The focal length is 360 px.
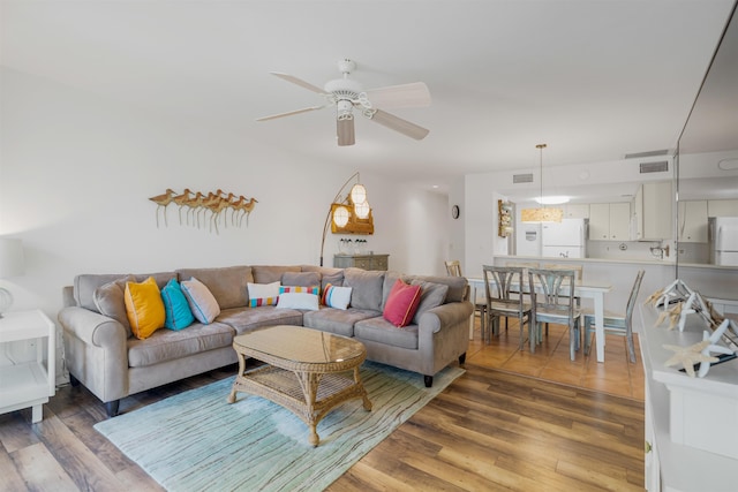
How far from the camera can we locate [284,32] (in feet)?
7.18

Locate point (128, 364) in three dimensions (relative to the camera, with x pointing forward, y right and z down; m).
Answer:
(2.54, -1.71, 0.85)

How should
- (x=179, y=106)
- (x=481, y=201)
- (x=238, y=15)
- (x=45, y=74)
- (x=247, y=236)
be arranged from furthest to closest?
(x=481, y=201) → (x=247, y=236) → (x=179, y=106) → (x=45, y=74) → (x=238, y=15)

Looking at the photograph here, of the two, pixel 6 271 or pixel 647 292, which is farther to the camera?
pixel 647 292

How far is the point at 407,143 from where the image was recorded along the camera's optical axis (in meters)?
4.59

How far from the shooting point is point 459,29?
213cm

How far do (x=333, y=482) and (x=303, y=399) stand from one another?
1.93 ft

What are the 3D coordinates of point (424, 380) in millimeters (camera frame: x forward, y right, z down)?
(3004, 471, 1136)

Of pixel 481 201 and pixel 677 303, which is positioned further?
pixel 481 201

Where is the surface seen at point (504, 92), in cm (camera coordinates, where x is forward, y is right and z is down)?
(301, 114, -129)

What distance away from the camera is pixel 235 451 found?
2.10 m

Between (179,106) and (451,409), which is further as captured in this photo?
(179,106)

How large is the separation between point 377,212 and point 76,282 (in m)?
4.77

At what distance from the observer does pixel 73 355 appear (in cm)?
283

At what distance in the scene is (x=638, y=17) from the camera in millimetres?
2006

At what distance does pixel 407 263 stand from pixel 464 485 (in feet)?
19.9

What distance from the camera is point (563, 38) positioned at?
7.27 ft

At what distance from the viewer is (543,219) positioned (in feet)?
17.1

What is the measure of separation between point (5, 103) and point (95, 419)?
2500mm

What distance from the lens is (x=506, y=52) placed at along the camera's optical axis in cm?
238

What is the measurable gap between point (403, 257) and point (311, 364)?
18.3 ft

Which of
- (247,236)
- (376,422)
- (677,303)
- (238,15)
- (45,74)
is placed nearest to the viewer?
(677,303)

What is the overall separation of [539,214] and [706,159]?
4.13m
